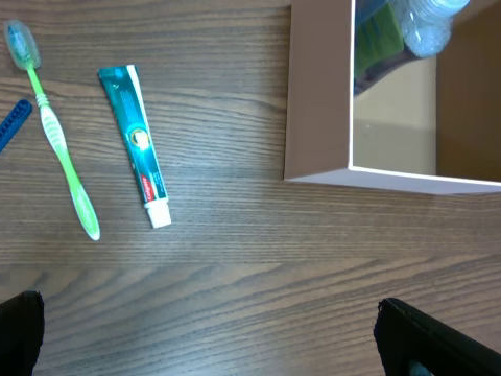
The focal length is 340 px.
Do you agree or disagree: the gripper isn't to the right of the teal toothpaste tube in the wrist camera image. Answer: disagree
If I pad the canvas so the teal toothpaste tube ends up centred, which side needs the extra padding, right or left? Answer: left
